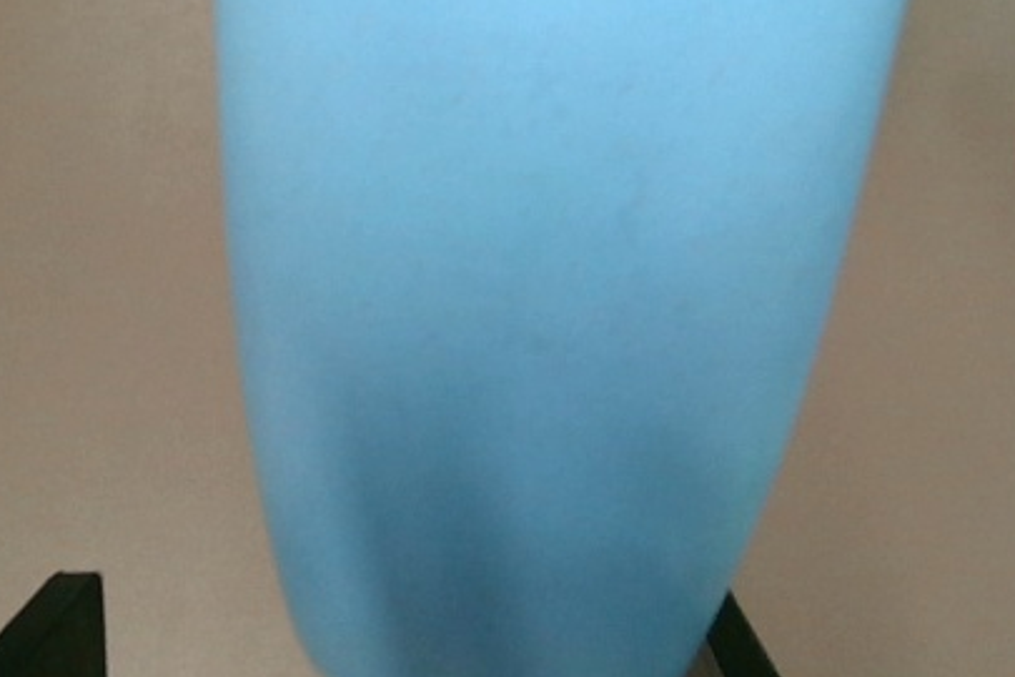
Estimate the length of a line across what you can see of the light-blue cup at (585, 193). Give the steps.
Actual size ~ 6.7 cm
Opposite edges: (226, 193), (858, 193)
Apparent size = 858 - 226 = 632 px
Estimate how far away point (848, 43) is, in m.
0.089
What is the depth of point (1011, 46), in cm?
67.2
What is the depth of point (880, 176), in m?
0.610
